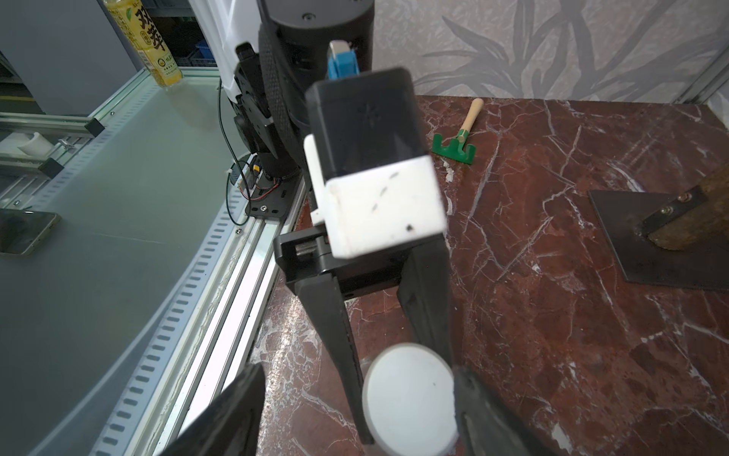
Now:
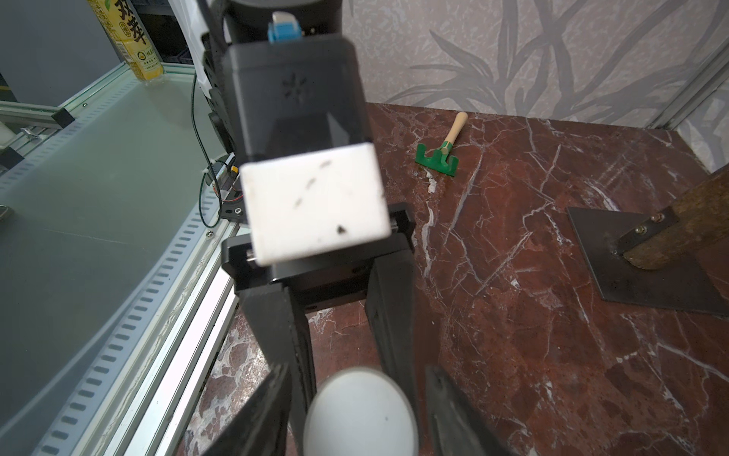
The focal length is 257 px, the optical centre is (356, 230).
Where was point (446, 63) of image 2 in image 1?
[460, 48]
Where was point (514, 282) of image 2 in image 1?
[535, 267]
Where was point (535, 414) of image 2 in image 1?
[559, 392]
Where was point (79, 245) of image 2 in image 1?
[122, 246]
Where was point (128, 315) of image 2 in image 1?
[172, 309]
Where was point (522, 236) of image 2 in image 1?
[542, 221]
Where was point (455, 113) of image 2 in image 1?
[470, 99]
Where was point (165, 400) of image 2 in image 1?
[212, 384]
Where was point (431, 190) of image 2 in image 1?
[448, 180]
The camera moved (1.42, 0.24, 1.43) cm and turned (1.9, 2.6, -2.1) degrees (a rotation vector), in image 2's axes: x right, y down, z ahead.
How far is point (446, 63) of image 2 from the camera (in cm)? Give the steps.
Same point in image 1: (460, 48)
Lens distortion: small, but non-square pixels can throw off triangulation
Estimated depth ≈ 55.7 cm
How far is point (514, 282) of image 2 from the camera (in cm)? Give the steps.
Same point in image 1: (535, 267)
Lens distortion: small
Without the rotation = (535, 267) rotated by (-1.9, -2.6, 2.1) degrees = (518, 281)
Parallax in x = 518 - 514 = 4 px, too small to triangulate
Estimated depth ≈ 33.7 cm
